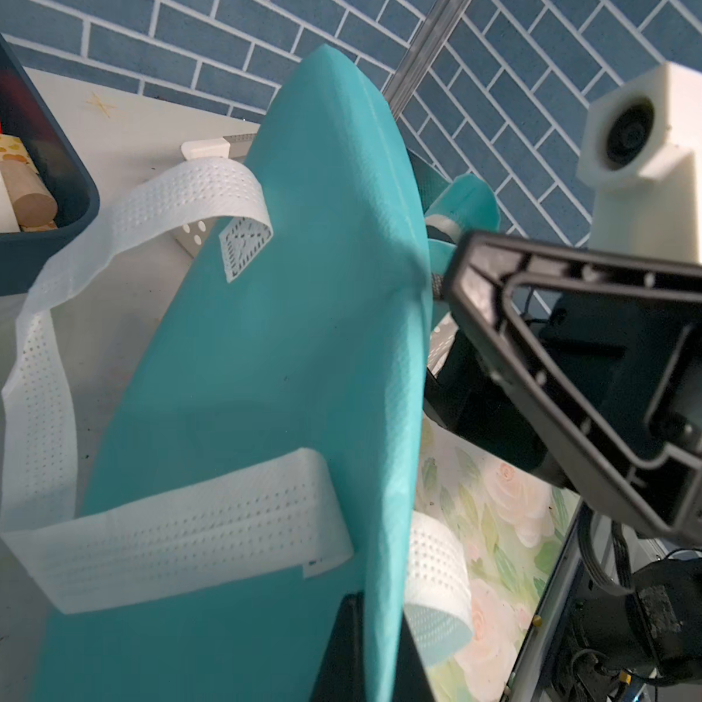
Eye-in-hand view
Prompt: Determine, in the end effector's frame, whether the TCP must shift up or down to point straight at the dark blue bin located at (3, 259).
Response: up

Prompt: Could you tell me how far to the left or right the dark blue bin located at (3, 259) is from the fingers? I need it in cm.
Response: left: 22.4

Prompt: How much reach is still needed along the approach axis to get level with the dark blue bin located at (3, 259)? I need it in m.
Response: 0.182

